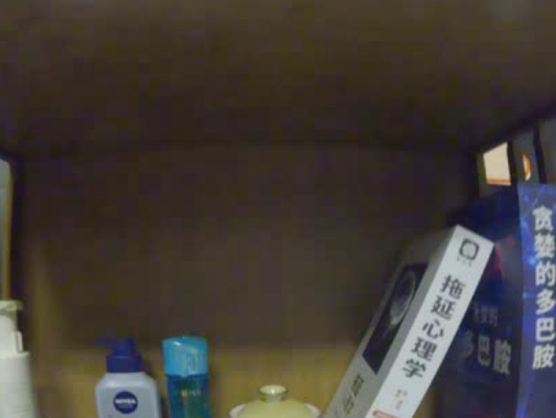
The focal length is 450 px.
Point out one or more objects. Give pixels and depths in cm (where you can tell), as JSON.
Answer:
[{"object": "lid", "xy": [275, 410], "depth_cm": 36.5}, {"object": "clear blue bottle", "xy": [188, 400]}, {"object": "white pump bottle", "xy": [10, 366], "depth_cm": 35.9}, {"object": "dark cap", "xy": [122, 354], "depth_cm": 40.5}]

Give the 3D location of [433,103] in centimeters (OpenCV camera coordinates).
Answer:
(13.7, -11.6, 38.6)

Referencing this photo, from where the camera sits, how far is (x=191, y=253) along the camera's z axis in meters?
0.49

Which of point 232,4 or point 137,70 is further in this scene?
point 137,70

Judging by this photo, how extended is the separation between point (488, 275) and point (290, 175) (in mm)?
268

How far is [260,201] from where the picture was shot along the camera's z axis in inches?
20.10

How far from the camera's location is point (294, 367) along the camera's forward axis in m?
0.46

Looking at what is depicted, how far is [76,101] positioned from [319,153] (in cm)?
27.8

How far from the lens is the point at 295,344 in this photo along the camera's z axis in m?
0.47

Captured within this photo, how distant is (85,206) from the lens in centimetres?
50.4

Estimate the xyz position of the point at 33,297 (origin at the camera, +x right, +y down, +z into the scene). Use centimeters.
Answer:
(-29.7, 10.5, 47.8)

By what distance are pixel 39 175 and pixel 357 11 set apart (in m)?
0.43

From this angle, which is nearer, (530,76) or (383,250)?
(530,76)

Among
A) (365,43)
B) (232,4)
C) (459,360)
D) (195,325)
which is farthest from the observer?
(195,325)

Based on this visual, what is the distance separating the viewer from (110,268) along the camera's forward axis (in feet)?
1.60

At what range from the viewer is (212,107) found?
0.40 m

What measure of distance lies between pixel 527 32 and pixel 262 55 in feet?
0.60

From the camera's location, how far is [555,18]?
0.733 ft
